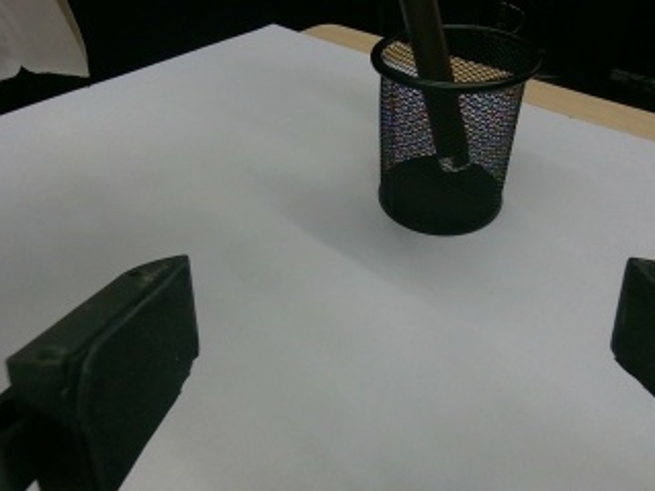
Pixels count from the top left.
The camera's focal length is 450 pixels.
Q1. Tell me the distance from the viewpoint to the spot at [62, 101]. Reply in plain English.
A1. The depth of the spot at [62, 101] is 453 mm.

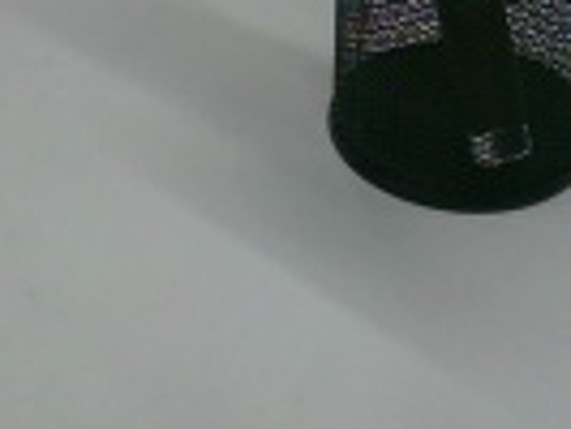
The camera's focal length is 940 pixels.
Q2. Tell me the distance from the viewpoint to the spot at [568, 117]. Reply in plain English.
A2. The depth of the spot at [568, 117] is 259 mm.

